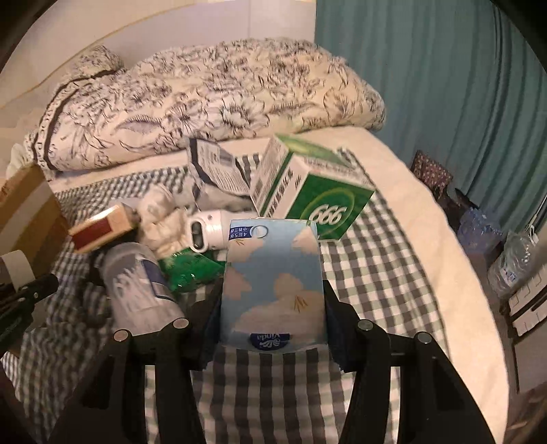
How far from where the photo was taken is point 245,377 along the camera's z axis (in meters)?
0.140

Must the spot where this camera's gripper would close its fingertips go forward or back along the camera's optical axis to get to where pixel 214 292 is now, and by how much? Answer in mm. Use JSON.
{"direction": "back", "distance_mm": 30}

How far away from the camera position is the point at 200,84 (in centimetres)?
39.3

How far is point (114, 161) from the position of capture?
38.5cm

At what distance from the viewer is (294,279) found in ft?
0.338

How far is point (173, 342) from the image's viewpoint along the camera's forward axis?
2.44 inches

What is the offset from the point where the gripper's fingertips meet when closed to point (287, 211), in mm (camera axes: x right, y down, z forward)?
(10, -51, 44)

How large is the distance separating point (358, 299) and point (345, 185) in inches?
4.27

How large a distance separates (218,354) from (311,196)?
15.3 cm

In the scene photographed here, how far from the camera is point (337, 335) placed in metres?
0.075

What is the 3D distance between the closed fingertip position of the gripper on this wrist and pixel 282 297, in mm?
32

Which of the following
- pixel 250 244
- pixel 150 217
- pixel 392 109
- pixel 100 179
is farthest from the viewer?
pixel 392 109

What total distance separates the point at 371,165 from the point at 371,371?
0.375 metres

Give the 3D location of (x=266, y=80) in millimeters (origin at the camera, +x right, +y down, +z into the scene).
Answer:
(-15, -352, 409)

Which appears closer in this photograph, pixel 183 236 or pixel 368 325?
pixel 368 325

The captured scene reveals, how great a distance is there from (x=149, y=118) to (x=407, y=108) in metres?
1.478

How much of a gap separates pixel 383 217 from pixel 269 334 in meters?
0.229

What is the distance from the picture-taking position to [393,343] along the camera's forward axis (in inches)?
2.53

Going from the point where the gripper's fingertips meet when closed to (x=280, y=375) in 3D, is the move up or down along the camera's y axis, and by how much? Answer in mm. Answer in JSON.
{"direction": "down", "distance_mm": 82}

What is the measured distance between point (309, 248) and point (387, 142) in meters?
1.543

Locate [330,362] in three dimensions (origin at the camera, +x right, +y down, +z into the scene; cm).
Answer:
(4.8, 11.2, 14.7)

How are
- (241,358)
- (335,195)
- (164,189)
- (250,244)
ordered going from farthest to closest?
(164,189) > (335,195) > (241,358) > (250,244)

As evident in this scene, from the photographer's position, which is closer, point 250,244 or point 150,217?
point 250,244

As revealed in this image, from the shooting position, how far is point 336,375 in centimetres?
13.8

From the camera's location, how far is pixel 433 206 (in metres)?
0.278

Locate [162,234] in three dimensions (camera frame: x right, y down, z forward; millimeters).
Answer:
(-123, 5, 213)

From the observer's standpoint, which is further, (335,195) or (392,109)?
(392,109)
